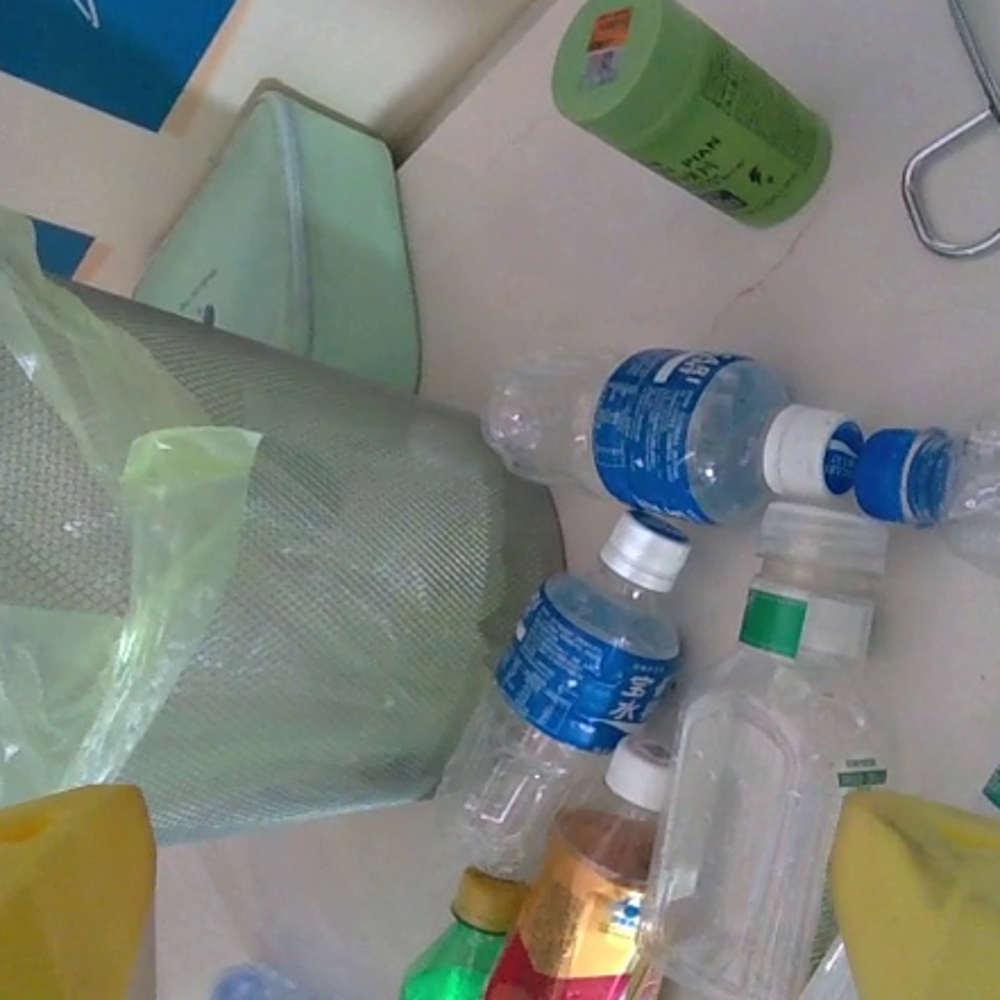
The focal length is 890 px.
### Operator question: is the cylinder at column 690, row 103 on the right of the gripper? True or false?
true

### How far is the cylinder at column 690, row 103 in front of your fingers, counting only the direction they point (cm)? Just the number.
26.0

